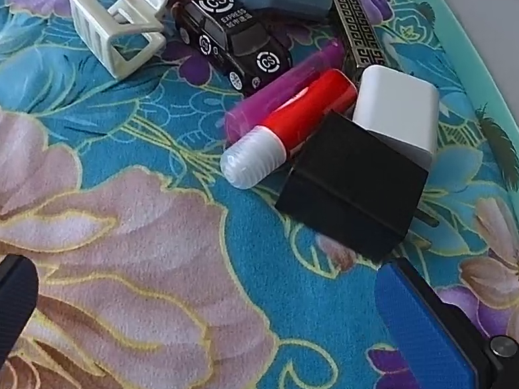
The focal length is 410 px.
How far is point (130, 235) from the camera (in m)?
0.157
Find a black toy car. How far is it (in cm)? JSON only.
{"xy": [238, 40], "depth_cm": 19.7}
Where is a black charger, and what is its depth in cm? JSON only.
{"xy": [351, 185], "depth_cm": 14.4}
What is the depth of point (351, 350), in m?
0.131
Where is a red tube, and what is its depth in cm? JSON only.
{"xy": [288, 128], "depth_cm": 16.9}
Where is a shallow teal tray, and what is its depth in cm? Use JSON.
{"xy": [461, 49], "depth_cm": 20.3}
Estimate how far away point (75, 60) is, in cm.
21.8
